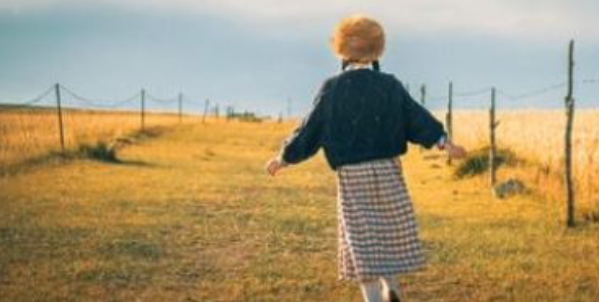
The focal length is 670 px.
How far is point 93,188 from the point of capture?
558 inches

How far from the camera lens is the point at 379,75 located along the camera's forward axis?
4703 millimetres

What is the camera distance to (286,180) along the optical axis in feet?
55.6

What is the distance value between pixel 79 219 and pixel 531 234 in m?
6.71

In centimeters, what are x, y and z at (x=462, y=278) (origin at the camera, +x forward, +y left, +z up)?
(697, -173, -135)

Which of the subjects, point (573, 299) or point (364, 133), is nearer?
point (364, 133)

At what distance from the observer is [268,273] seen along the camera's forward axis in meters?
7.28

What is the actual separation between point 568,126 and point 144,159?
14.4 metres

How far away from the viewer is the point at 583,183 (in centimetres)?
1195

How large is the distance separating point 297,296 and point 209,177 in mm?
11073

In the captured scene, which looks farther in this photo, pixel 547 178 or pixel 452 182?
pixel 452 182

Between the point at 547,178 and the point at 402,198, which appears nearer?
the point at 402,198

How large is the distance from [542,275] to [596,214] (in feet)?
11.4

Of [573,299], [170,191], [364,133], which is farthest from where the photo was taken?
[170,191]

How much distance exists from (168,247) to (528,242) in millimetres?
4674

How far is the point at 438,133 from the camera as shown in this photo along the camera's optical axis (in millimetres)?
4687

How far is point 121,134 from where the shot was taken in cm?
2898

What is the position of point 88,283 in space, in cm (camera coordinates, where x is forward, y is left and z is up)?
(690, 205, -130)

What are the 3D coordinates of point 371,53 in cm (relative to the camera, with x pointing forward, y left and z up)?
(468, -51, 69)

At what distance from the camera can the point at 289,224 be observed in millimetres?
10485

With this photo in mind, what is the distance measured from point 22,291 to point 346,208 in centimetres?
360

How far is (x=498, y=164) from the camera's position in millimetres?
16189

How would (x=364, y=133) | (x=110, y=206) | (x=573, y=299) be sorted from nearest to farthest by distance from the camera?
(x=364, y=133)
(x=573, y=299)
(x=110, y=206)
